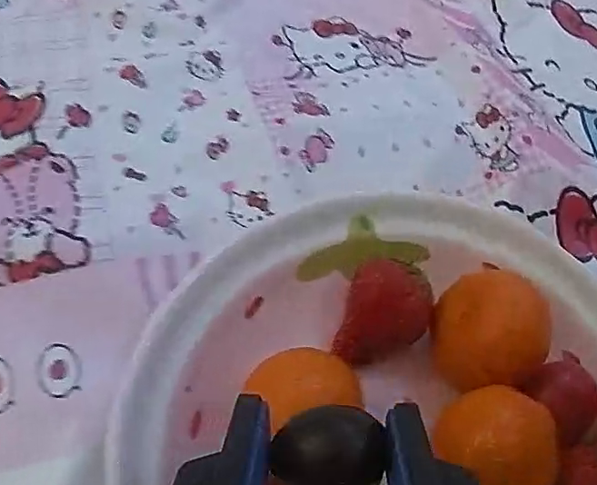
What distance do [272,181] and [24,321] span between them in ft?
0.34

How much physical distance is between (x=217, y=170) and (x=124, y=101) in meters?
0.06

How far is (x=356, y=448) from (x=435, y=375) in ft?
0.31

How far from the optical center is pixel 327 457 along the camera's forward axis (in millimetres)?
104

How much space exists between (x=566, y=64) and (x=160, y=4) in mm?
220

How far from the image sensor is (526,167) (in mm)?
225

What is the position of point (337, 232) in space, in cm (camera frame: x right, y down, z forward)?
(1.4, -0.3, 20.1)

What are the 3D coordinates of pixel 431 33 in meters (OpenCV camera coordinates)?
(0.069, -0.112, 0.277)

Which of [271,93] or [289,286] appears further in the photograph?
[271,93]

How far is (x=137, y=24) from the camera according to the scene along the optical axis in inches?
10.09

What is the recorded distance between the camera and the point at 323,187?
21.4 cm

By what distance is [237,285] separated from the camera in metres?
0.18

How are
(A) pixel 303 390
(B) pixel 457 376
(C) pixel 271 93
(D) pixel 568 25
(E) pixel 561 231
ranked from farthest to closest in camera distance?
(D) pixel 568 25
(C) pixel 271 93
(E) pixel 561 231
(B) pixel 457 376
(A) pixel 303 390

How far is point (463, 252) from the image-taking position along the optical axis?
0.681 feet

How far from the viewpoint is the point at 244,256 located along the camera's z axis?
187 mm

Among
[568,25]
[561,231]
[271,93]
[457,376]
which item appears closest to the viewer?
[457,376]

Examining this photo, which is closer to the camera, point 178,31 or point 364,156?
point 364,156

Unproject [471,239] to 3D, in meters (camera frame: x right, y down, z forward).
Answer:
(0.066, -0.002, 0.207)

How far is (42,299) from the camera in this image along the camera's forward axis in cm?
17.2

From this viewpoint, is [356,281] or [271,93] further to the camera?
[271,93]

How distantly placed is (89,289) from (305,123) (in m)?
0.11

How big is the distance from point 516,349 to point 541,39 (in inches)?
7.89

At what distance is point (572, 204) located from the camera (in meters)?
0.22
